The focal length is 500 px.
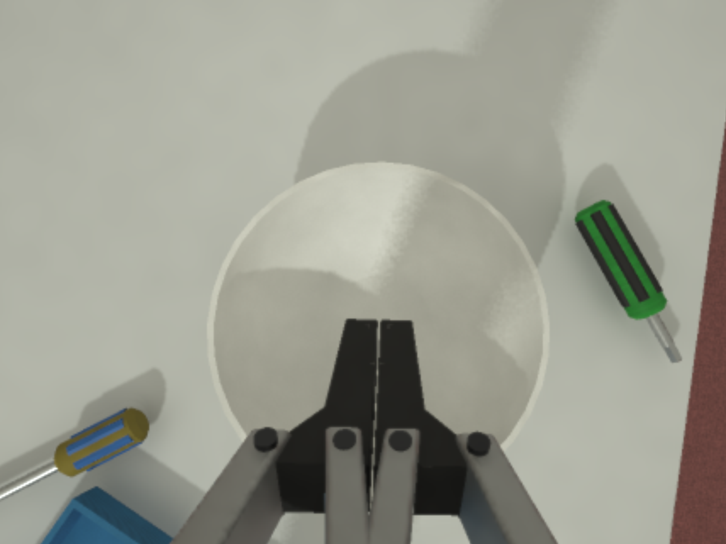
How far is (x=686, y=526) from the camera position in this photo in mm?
889

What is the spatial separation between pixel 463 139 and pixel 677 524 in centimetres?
93.6

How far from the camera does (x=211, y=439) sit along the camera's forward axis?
301 mm

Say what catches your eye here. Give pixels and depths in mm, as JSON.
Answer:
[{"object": "screwdriver", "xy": [625, 268], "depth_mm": 282}, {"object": "bowl", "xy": [379, 272], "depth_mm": 306}]

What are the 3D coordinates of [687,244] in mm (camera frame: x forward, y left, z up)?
(306, -208, 18)

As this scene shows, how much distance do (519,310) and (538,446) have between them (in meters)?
0.093

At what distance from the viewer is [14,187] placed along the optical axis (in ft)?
1.063

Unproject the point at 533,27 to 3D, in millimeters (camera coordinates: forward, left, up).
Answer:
(329, -117, 167)

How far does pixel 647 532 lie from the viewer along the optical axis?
0.286m

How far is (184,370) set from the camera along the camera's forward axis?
0.306 metres

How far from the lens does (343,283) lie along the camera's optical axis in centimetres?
30.5

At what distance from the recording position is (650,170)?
1.028ft

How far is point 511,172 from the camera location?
31.6 cm
